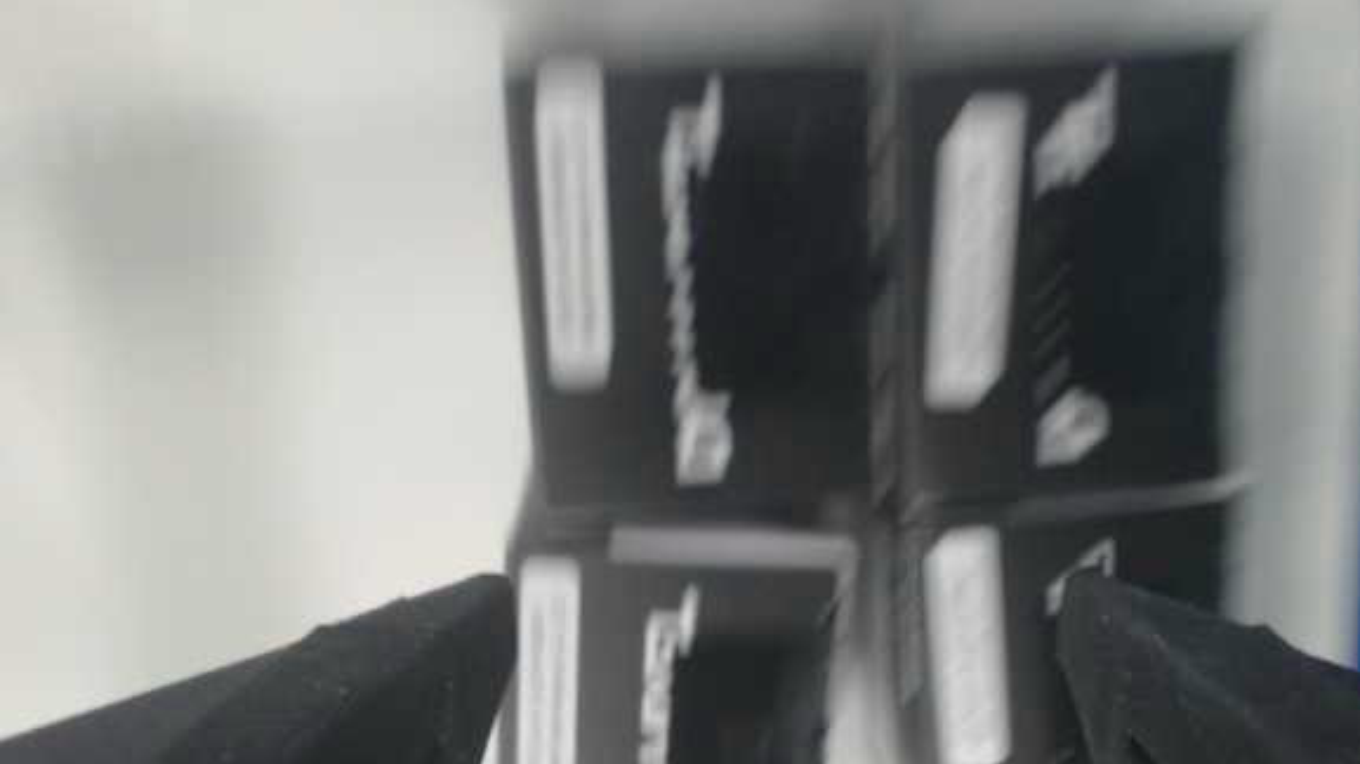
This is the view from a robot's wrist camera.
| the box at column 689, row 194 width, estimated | 2 inches. |
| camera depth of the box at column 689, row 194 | 8 inches. |
